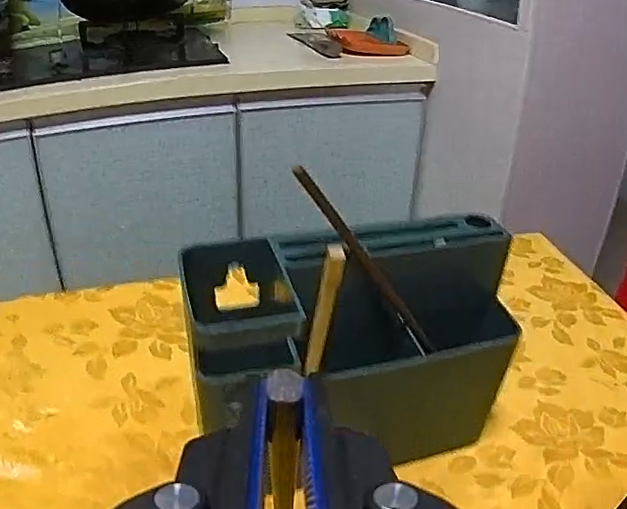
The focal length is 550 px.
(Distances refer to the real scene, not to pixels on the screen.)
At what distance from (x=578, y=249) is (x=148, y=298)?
88.4 cm

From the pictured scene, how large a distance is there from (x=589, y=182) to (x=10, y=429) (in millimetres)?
1010

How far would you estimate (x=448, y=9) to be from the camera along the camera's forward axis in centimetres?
95.3

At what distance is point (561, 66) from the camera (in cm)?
80.3

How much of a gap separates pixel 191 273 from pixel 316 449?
0.800ft

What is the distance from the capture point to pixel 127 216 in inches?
38.89

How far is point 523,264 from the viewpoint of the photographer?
0.63m

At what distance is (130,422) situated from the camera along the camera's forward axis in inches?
15.98

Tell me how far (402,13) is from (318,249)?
96.6cm

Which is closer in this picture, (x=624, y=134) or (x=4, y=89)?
(x=4, y=89)

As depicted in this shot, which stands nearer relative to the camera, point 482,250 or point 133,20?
point 482,250

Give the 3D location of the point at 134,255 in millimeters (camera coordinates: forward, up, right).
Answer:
(1036, -1, -347)

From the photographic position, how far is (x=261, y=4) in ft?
4.60

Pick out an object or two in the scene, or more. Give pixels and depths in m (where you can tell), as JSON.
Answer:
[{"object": "yellow table", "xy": [98, 380], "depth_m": 0.441}, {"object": "brown chopstick", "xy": [349, 245]}, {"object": "dark chopstick", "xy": [283, 506]}, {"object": "dark green utensil holder", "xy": [411, 380], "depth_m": 0.329}, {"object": "stove", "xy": [63, 67], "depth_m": 0.939}]

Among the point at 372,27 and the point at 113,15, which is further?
the point at 372,27

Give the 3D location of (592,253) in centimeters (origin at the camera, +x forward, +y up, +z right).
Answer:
(107.7, 0.3, 59.9)

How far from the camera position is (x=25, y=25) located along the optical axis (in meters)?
1.20

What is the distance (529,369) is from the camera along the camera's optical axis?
0.48 metres
